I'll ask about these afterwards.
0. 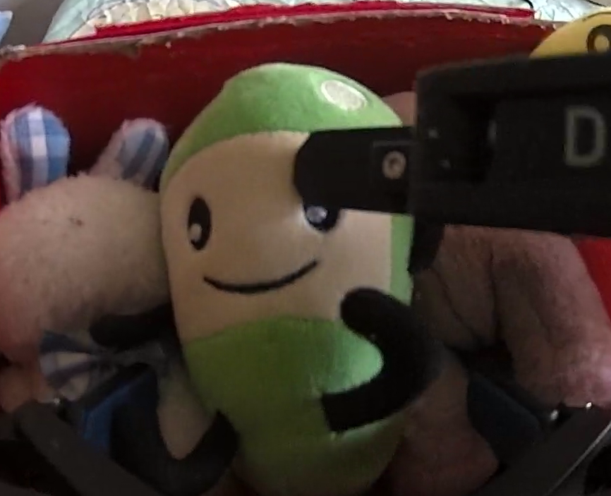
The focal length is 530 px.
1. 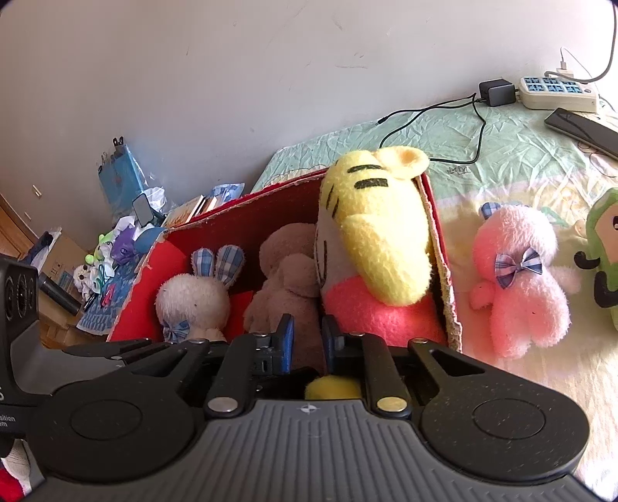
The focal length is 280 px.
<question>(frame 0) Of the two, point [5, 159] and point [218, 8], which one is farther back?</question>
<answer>point [218, 8]</answer>
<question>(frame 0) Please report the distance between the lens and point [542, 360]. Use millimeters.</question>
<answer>140mm</answer>
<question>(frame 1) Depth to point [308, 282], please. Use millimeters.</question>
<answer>187mm</answer>
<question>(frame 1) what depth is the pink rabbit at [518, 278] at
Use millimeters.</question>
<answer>176mm</answer>
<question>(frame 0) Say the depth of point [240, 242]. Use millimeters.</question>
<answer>130mm</answer>
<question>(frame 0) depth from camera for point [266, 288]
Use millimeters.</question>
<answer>127mm</answer>
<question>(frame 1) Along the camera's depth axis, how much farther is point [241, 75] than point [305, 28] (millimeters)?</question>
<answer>101mm</answer>
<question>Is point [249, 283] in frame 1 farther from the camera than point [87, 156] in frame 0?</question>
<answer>yes</answer>
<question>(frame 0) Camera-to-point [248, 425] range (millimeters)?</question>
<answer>128mm</answer>
